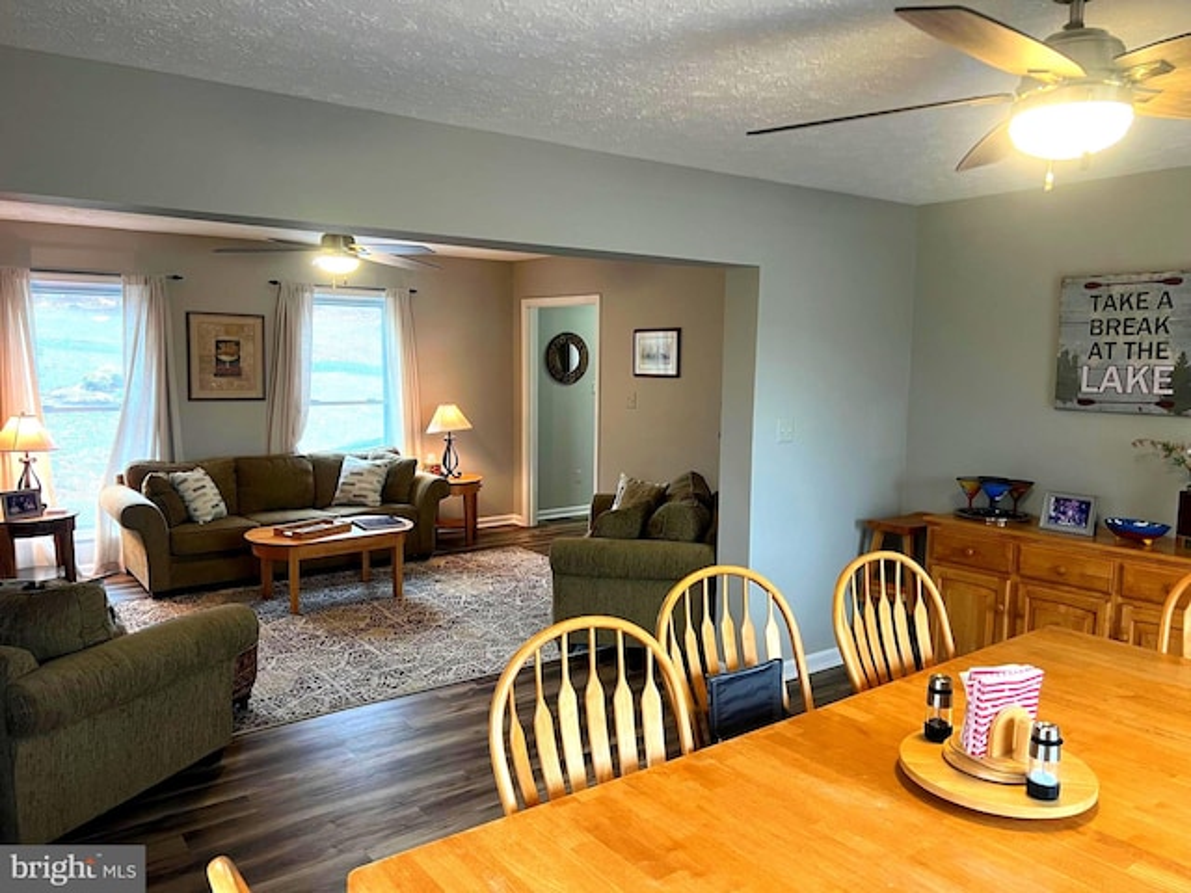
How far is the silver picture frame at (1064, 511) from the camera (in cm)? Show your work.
Opposite edges: (1041, 511), (1096, 517)
Physical size ≈ 26.1 cm
Apparent size = sqrt((1096 - 1041)^2 + (517 - 511)^2) = 55 px
Focal length ≈ 850 px
Distance = focal length * physical size / apparent size = 850 * 26.1 / 55 = 403.4 cm
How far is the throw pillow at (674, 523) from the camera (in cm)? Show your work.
Opposite edges: (648, 522), (710, 522)
Physical size ≈ 33.1 cm
Apparent size = 710 - 648 = 62 px
Distance = focal length * physical size / apparent size = 850 * 33.1 / 62 = 453.8 cm
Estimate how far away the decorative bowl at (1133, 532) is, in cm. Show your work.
Opposite edges: (1103, 522), (1169, 532)
Physical size ≈ 28.6 cm
Apparent size = sqrt((1169 - 1103)^2 + (532 - 522)^2) = 67 px
Distance = focal length * physical size / apparent size = 850 * 28.6 / 67 = 362.8 cm
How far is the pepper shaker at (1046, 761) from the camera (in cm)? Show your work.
Opposite edges: (1046, 721), (1042, 801)
Physical size ≈ 15.2 cm
Apparent size = sqrt((1046 - 1042)^2 + (801 - 721)^2) = 80 px
Distance = focal length * physical size / apparent size = 850 * 15.2 / 80 = 161.5 cm
